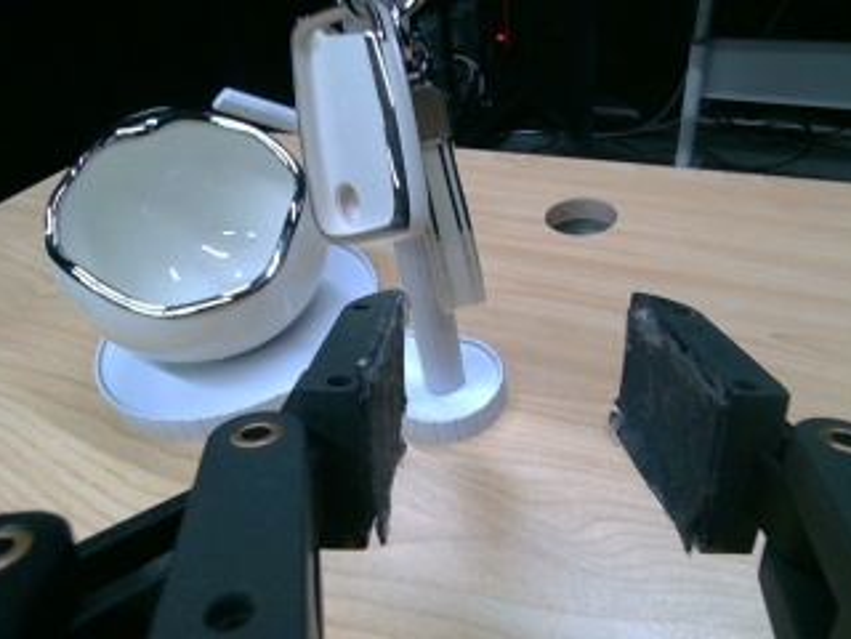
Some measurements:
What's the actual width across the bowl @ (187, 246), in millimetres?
Around 128 millimetres
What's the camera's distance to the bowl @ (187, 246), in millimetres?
Around 341 millimetres
